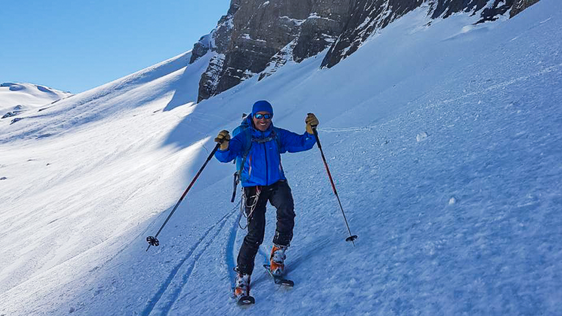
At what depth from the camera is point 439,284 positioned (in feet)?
7.60

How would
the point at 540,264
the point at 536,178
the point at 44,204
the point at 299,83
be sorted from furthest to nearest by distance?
1. the point at 299,83
2. the point at 44,204
3. the point at 536,178
4. the point at 540,264

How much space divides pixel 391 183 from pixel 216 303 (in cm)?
274

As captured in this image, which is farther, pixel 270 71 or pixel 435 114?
pixel 270 71

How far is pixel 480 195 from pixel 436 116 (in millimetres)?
4683

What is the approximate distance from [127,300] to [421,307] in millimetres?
3776

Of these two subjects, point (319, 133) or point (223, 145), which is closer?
point (223, 145)

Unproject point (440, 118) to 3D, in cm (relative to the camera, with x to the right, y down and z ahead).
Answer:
(324, -80, 700)

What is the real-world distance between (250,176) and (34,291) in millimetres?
5135

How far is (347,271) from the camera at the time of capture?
10.0 feet

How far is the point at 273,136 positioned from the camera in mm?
3779

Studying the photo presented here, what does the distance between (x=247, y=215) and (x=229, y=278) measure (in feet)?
3.34

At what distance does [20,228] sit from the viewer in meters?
16.0

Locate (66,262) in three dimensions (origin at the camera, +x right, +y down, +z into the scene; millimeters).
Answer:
(-4875, 2372, 7836)

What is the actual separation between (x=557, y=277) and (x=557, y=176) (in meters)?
1.29

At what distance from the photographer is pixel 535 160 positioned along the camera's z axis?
3.29 metres

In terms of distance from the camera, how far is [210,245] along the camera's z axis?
5703mm

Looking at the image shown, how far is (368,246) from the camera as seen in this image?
10.7 feet

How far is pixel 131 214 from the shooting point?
11.1m

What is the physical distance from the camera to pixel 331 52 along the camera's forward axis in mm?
38281

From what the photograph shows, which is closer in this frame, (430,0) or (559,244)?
(559,244)

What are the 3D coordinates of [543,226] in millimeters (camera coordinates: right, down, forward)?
(1781, 463, 2342)

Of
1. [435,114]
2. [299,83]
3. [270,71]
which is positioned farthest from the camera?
[270,71]
